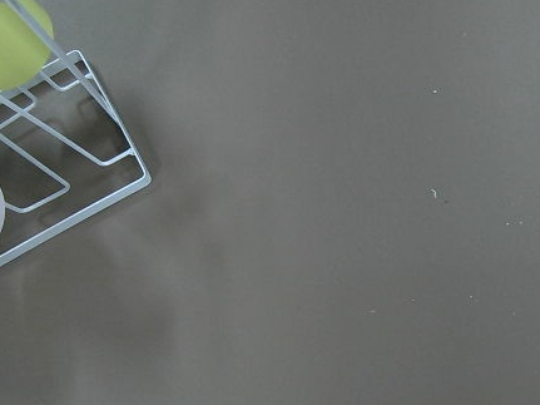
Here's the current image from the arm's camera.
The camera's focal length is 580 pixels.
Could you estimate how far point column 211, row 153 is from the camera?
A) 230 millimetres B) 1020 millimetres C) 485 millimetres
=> C)
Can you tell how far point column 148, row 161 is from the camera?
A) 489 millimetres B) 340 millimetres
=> A)
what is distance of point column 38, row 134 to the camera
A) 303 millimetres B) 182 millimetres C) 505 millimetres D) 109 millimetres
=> C)
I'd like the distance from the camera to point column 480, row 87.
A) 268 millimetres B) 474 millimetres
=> B)
